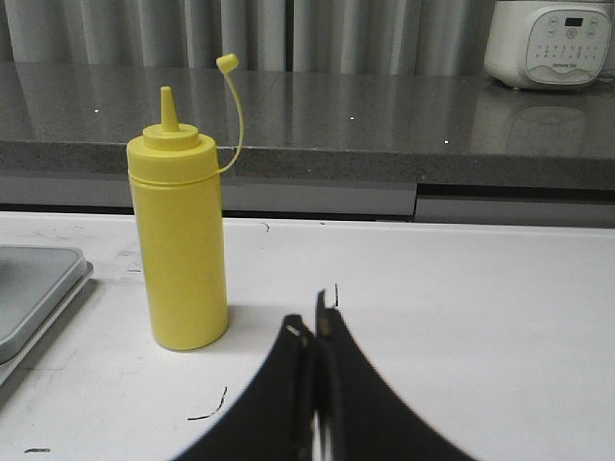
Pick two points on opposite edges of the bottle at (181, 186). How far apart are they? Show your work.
True size ≈ 20.2 cm
Edge pixels: (169, 88), (201, 346)
Apparent size = √((201 − 169)² + (346 − 88)²) = 260 px
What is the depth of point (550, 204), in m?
0.590
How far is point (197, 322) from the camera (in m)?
0.375
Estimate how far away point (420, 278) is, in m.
0.490
